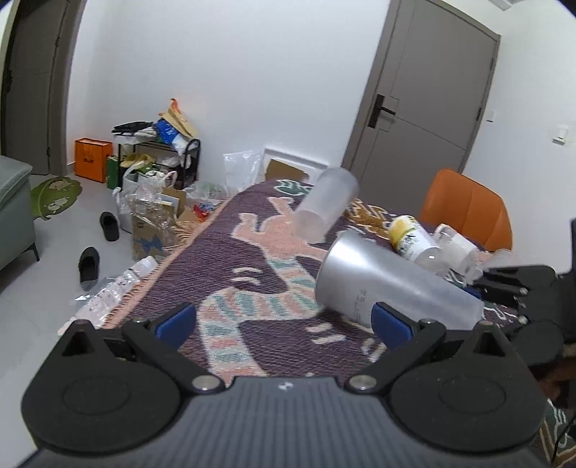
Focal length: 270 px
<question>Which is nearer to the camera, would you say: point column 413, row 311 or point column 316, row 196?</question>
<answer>Looking at point column 413, row 311 and point column 316, row 196, the camera sits closer to point column 413, row 311.</answer>
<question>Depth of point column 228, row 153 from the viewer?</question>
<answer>Relative to the camera, point column 228, row 153 sits at a depth of 1.65 metres.</answer>
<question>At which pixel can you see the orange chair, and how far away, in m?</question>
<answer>column 467, row 212, 0.85 metres</answer>
